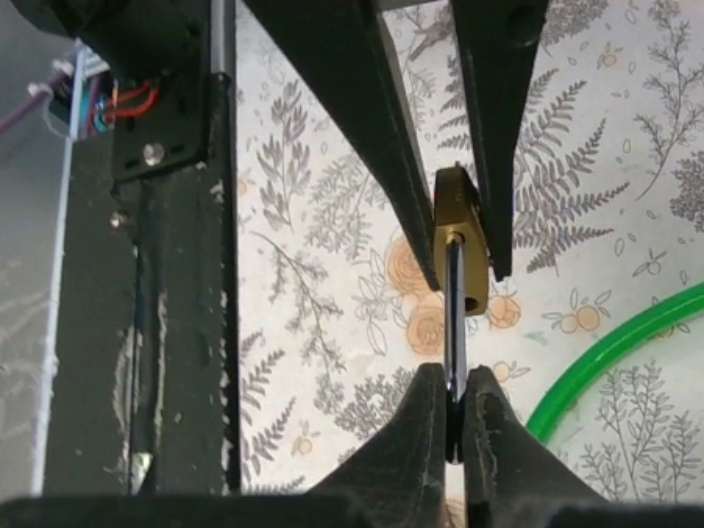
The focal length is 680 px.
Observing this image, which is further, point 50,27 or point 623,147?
point 50,27

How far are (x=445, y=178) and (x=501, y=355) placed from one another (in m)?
0.187

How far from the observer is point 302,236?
41.5 centimetres

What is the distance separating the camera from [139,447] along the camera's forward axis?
1.311ft

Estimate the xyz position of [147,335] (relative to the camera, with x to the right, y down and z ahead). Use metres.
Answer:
(-0.121, 0.044, 0.430)

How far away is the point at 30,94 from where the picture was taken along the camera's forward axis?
560 mm

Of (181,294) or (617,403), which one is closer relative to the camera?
(617,403)

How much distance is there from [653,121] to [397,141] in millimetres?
255

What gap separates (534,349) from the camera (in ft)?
1.078

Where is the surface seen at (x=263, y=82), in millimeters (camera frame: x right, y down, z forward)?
(-58, -123, 479)

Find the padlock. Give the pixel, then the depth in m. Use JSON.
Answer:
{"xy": [458, 221], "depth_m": 0.159}

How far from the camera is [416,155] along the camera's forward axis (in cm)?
15.8

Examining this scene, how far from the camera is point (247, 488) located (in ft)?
1.196

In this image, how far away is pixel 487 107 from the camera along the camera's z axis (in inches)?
5.70

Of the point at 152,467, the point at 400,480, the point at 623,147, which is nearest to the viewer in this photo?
the point at 400,480

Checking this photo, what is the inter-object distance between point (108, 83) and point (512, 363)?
0.379m

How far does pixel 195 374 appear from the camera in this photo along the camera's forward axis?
40.6cm

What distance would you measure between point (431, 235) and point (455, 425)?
0.071m
